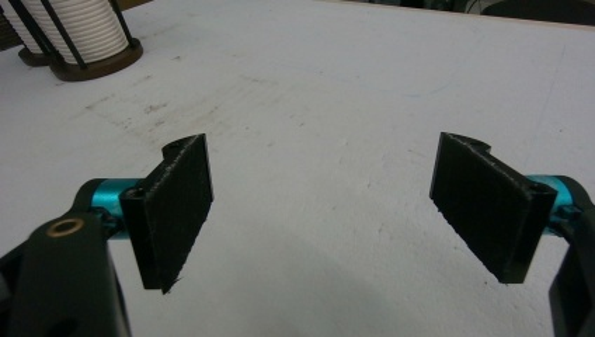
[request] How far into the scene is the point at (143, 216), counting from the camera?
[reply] Approx. 71 millimetres
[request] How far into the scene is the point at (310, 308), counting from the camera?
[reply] Approx. 139 millimetres
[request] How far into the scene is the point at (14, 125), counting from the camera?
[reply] Approx. 292 millimetres
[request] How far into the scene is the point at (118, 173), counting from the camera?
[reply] Approx. 223 millimetres
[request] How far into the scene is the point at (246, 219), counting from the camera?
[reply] Approx. 179 millimetres
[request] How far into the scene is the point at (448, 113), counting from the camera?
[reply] Approx. 233 millimetres
